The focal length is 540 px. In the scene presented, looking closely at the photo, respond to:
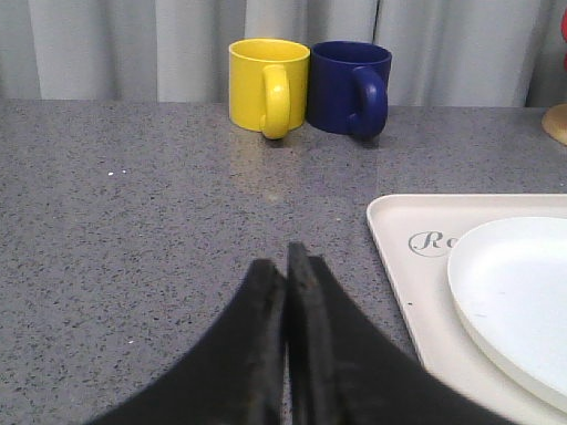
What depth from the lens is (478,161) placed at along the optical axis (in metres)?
0.55

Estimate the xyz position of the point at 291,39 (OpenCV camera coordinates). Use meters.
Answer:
(0.010, -0.204, 0.626)

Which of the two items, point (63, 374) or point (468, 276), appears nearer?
point (63, 374)

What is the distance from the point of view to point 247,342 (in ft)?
0.28

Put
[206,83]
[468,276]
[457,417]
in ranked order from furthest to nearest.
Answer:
[206,83] → [468,276] → [457,417]

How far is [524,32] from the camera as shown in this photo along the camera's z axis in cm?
62.6

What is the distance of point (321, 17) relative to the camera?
623mm

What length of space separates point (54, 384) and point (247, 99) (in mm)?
358

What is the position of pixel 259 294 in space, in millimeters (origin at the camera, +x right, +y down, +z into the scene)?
(-4, 15, 101)

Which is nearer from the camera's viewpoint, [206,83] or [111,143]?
[111,143]

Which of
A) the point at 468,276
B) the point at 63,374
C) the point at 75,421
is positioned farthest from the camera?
the point at 468,276

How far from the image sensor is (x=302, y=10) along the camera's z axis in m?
0.62

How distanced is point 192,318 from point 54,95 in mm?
429

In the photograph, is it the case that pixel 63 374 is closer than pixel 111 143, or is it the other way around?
pixel 63 374

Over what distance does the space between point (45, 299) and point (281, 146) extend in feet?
0.93

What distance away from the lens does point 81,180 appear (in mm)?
483

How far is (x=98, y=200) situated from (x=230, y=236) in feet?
0.40

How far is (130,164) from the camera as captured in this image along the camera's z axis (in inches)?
20.19

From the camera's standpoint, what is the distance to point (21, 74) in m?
0.66

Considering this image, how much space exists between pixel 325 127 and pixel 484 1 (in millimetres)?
236

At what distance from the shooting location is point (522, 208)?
0.47 meters

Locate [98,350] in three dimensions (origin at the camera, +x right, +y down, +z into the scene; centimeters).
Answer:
(-10.6, 7.8, 31.8)

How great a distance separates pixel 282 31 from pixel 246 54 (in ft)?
0.18
